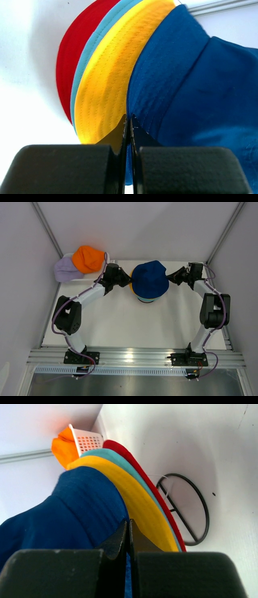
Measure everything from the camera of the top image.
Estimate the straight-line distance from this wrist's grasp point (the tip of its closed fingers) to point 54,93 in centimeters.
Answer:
16.5

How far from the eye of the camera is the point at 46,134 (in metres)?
0.256

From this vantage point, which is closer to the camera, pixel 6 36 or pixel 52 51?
pixel 6 36

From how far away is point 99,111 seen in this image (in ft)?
0.497

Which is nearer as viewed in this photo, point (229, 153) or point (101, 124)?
point (229, 153)

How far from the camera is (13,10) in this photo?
0.204 meters

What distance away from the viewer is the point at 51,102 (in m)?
0.256

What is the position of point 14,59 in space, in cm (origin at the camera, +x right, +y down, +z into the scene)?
(-15.6, -5.2, 21.0)

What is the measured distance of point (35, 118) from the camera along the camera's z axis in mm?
239

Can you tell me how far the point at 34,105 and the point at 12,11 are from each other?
12.7cm

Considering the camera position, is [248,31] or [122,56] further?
[248,31]

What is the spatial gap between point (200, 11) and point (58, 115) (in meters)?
0.707

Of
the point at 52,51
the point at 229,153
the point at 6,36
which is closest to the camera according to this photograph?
the point at 229,153

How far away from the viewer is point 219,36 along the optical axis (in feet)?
2.119

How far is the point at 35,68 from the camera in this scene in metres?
0.231

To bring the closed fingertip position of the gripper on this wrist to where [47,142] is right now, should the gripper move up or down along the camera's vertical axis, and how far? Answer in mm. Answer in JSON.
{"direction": "down", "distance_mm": 56}

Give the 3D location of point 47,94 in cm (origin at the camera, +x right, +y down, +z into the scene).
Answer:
(-13.2, -0.6, 25.0)

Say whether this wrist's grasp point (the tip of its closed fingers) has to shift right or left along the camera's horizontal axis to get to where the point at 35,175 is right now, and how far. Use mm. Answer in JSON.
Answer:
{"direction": "left", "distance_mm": 17}

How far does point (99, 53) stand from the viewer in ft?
0.454

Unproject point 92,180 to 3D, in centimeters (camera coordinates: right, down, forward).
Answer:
(-0.7, 1.6, 3.0)

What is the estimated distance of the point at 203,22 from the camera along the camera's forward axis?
0.677 m

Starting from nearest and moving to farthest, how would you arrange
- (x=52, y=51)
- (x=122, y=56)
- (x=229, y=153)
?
(x=229, y=153) → (x=122, y=56) → (x=52, y=51)

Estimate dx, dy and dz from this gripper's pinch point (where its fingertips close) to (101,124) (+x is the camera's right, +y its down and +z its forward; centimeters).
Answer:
(-2.7, 0.8, 0.6)

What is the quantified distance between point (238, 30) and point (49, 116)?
2.338 ft

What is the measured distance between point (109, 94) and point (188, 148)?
12.0 cm

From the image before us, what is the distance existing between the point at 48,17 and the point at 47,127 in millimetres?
171
